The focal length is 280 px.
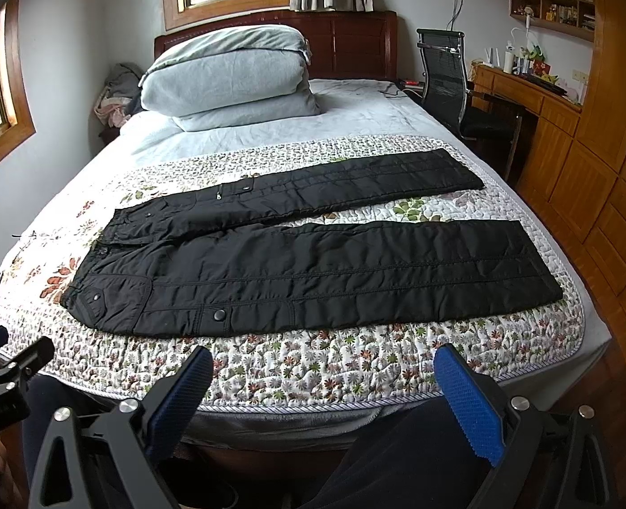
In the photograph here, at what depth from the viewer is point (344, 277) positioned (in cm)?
41.0

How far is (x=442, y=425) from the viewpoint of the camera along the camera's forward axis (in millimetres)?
235

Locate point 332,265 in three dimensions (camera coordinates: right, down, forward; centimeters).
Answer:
(3.0, 1.7, 42.9)

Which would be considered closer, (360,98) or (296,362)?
(296,362)

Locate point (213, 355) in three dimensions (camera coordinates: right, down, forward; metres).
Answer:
(-0.138, 0.138, 0.343)

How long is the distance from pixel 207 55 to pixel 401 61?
151.7cm

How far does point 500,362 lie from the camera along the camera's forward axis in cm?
30.4

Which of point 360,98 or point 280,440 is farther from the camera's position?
point 360,98

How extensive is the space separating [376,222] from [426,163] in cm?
30.2

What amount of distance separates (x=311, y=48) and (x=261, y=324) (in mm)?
1955

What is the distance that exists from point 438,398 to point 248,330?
0.891ft

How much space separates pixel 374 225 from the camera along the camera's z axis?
0.486m

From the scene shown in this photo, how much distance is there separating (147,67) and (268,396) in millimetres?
2477

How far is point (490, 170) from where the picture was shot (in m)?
0.691

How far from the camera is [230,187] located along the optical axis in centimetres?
65.6

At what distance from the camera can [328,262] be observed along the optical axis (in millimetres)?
434

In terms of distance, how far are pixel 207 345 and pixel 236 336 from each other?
46 mm

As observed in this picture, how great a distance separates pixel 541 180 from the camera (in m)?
1.242

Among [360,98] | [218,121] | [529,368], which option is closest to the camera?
[529,368]

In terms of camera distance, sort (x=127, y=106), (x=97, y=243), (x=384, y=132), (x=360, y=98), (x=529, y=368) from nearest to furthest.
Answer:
(x=529, y=368) → (x=97, y=243) → (x=384, y=132) → (x=360, y=98) → (x=127, y=106)

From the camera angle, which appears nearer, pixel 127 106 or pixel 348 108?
pixel 348 108

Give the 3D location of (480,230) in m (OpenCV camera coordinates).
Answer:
(0.315, -0.050, 0.450)

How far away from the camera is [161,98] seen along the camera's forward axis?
87.8 centimetres
